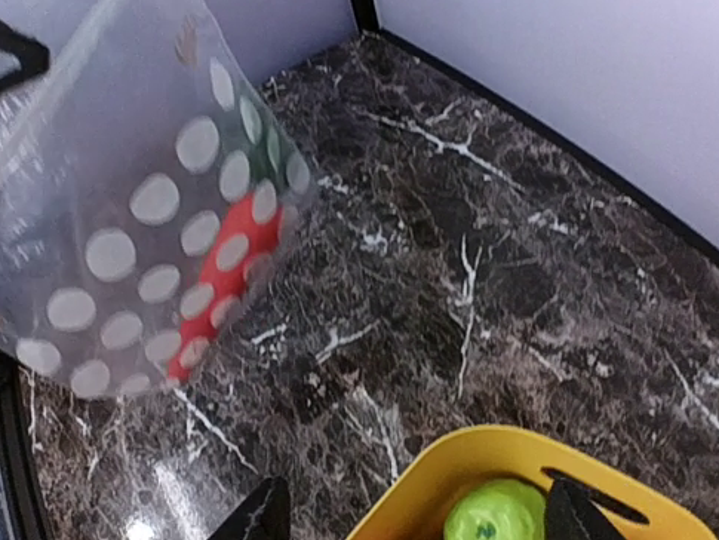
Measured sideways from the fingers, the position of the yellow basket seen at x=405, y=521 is 0.3 in left.
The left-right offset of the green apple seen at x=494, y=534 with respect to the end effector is 1.9 in right.
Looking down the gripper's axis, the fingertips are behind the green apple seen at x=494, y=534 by 4.5 in.
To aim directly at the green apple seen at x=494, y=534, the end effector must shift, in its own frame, down.
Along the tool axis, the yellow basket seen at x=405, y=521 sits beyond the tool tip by 5.1 in.
